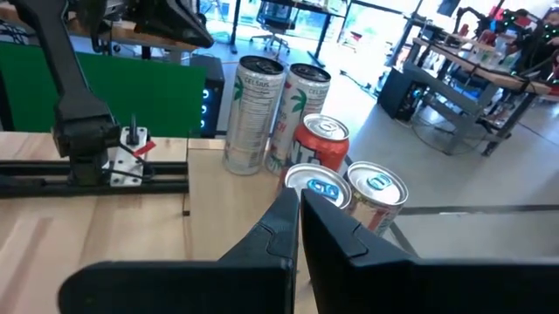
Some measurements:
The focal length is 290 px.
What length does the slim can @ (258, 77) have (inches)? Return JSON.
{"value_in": 6.2}

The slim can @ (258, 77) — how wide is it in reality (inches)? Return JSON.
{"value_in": 2.0}

